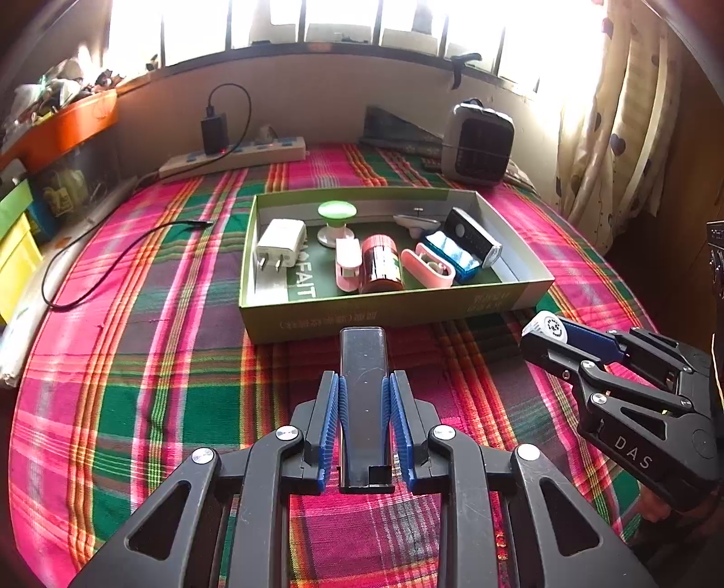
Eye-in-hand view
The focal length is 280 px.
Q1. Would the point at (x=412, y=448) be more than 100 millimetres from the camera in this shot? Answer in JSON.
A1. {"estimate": false}

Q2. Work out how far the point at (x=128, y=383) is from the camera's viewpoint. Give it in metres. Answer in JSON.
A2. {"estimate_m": 0.137}

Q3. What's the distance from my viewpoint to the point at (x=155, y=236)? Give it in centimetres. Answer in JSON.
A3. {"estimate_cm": 24.4}

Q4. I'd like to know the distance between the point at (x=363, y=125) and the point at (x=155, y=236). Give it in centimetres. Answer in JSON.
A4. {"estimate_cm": 43.4}

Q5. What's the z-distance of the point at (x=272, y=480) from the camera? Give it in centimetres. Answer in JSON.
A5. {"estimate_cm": 5.7}

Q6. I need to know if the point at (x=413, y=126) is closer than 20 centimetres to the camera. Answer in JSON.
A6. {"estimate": false}

